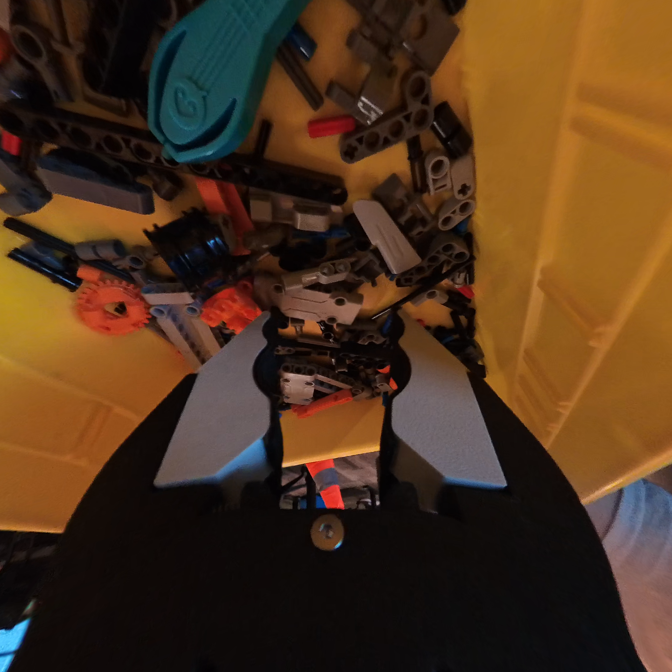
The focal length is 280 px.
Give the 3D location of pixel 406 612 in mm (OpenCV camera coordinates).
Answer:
(10, 41, 41)

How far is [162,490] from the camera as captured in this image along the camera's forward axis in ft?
0.20

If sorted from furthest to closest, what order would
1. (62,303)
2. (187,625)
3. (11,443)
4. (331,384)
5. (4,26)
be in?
(331,384)
(62,303)
(11,443)
(4,26)
(187,625)

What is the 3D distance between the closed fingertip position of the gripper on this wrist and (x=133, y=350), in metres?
0.11

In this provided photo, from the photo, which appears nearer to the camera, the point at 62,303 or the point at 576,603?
the point at 576,603

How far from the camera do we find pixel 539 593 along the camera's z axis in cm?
4.3

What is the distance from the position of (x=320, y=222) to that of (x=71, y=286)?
119 millimetres

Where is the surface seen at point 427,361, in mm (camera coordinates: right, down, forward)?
(31, 9, 96)

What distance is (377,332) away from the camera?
0.18 m

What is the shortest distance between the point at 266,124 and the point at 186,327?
0.11 m

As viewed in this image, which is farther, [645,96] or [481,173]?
[481,173]

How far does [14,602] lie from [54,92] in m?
3.42

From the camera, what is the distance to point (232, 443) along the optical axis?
70mm

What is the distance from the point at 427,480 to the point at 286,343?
130mm

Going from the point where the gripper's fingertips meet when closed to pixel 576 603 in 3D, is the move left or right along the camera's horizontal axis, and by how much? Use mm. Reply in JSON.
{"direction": "right", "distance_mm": 39}

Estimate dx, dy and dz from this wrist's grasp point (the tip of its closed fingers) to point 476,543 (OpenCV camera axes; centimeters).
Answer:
(2.5, 5.0, -10.4)

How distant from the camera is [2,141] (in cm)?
9.1

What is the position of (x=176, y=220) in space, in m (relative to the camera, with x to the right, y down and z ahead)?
(-0.061, -0.044, 0.107)

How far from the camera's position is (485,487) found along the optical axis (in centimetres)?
6.1

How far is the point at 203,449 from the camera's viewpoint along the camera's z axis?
0.225ft

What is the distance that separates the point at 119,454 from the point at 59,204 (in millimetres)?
108

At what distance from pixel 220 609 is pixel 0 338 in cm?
13.9

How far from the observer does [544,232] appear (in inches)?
3.13

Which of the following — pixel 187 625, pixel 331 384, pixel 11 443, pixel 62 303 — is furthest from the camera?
pixel 331 384

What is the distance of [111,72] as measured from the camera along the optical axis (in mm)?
73

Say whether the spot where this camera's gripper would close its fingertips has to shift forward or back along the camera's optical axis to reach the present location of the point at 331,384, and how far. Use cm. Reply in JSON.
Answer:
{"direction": "forward", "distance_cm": 6.9}

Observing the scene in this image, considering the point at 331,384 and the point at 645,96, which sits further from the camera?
the point at 331,384
